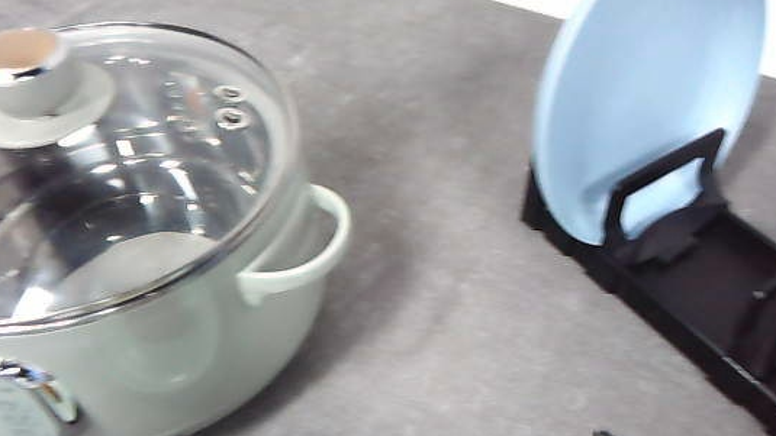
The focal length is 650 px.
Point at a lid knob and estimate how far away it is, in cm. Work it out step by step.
Pixel: (21, 65)
Edge pixels: (5, 30), (43, 115)
Span in the image = √((43 − 5)² + (115 − 30)²) = 93 px
Physical span ≈ 4.4 cm
Distance = focal length × physical span / span in the image = 650 × 4.4 / 93 = 30.8 cm
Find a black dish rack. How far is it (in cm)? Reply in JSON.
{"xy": [749, 309], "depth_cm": 36.9}
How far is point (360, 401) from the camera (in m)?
0.41
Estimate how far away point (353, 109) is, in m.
0.59
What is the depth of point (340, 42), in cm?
66.4
